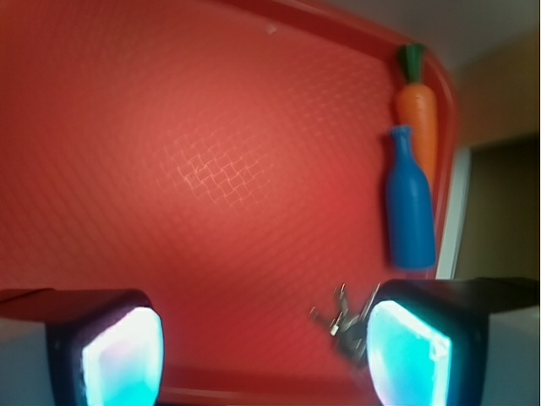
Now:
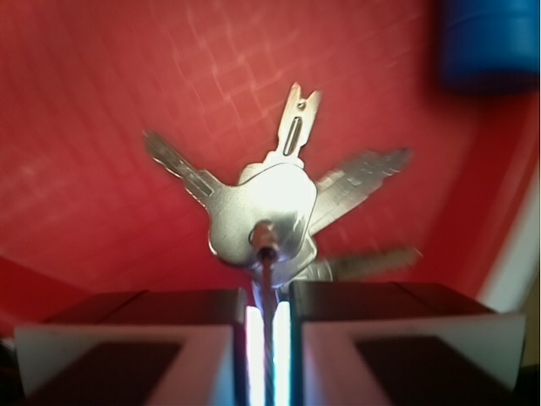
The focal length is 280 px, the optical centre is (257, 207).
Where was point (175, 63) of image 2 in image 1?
[300, 270]
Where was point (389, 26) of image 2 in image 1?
[373, 238]
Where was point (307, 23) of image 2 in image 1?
[344, 245]
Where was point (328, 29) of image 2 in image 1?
[352, 245]
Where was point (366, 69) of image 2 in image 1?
[367, 256]
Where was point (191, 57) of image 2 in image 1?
[306, 267]
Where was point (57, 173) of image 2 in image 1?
[258, 321]
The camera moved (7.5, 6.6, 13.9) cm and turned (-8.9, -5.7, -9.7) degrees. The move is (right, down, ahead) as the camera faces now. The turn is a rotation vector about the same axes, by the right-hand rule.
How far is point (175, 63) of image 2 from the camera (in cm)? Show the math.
Match in image 1: (300, 270)
Lens distortion: small
Corrected for the turn = (300, 270) rotated by (8.9, 5.7, 9.7) degrees = (320, 235)
Parallax in y = 235 − 63 = 172 px
Pixels from centre = 235 − 207 = 28 px
Depth = (focal length × move down − pixels from centre × move ahead) ÷ parallax = (280 × 6.6 − 28 × 13.9) ÷ 172 = (1848 − 389.2) ÷ 172 = 1458.8 ÷ 172 = 8.5 cm
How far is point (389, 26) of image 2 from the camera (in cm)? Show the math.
Match in image 1: (373, 238)
Lens distortion: too large to triangulate
Estimated depth ≈ 8.3 cm
